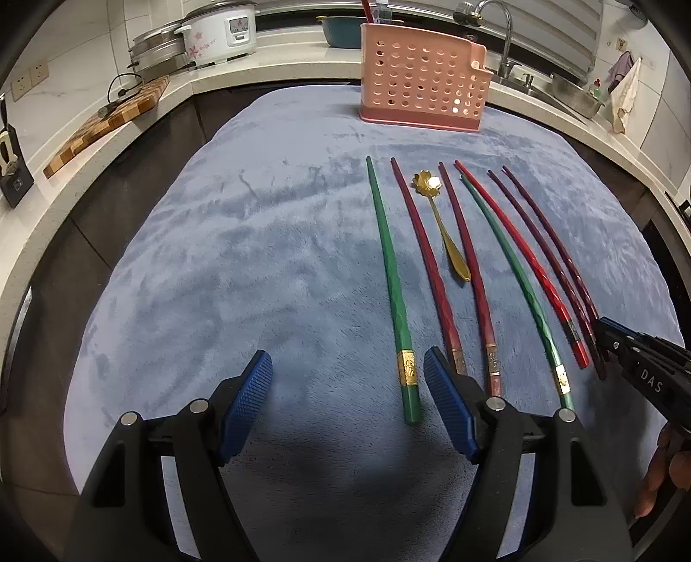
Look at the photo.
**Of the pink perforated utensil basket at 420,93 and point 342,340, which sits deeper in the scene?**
The pink perforated utensil basket at 420,93

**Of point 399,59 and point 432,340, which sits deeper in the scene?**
Point 399,59

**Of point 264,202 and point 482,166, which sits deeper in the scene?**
Point 482,166

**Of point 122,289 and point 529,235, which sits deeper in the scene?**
Point 529,235

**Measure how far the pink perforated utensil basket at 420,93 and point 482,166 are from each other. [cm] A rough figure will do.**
About 13cm

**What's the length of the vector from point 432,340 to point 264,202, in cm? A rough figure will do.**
About 17cm

